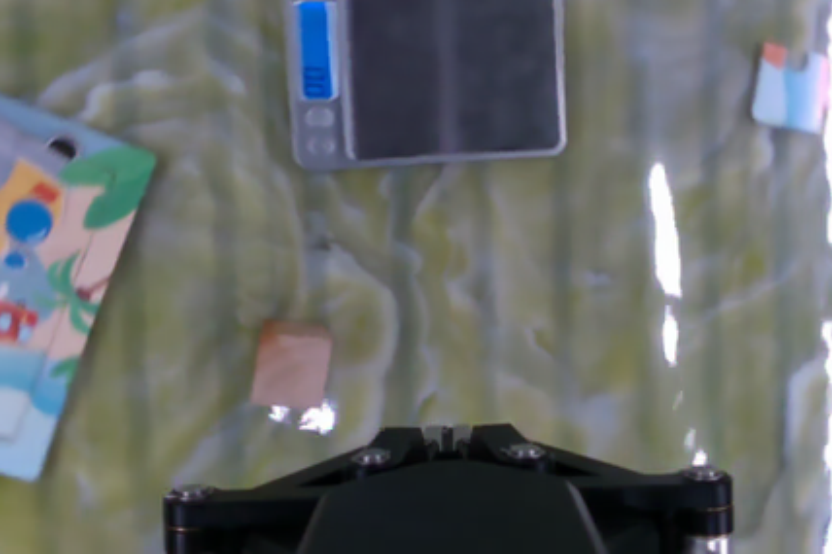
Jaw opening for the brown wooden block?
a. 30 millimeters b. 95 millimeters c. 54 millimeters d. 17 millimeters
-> a
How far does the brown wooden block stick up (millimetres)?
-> 28 millimeters
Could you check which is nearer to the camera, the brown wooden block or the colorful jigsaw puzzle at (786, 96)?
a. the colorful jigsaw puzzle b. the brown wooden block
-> b
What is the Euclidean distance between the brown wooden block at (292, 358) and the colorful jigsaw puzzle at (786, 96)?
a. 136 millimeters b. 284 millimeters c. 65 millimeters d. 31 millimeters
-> b
